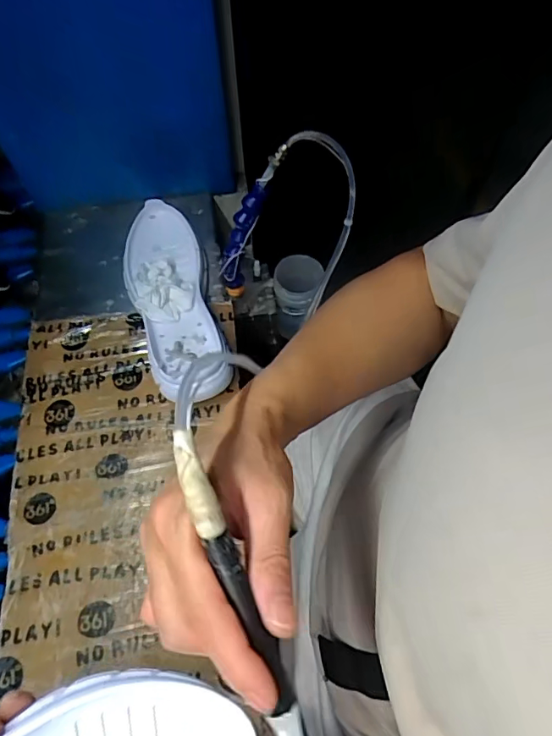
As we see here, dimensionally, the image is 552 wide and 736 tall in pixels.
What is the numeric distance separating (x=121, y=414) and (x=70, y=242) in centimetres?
28.2

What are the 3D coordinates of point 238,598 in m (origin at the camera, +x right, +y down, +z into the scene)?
(-0.017, 0.102, 0.217)

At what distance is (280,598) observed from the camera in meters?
0.22

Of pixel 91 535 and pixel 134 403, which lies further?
pixel 134 403

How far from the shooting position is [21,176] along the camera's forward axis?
0.67m

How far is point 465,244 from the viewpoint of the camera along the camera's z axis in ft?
1.01

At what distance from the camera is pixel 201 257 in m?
0.64

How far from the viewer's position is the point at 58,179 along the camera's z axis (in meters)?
0.67

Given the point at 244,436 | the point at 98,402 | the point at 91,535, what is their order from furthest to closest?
the point at 98,402 > the point at 91,535 > the point at 244,436

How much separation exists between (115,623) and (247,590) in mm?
306

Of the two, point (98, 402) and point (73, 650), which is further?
point (98, 402)

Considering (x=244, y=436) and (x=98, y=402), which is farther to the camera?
(x=98, y=402)

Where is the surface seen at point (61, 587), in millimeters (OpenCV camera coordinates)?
(-204, 209, 468)

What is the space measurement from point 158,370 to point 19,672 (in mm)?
301

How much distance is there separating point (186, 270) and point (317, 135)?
0.23 metres

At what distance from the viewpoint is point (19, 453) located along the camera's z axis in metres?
0.53

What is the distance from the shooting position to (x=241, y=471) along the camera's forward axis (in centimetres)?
25.0

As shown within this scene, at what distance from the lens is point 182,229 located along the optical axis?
0.65 meters

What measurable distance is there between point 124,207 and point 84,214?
62mm

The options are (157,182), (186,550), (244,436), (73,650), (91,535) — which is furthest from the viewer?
(157,182)

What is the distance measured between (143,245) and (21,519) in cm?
35.5

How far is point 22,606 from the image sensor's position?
0.46m

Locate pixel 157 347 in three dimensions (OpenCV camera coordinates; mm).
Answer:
(-134, -24, 559)
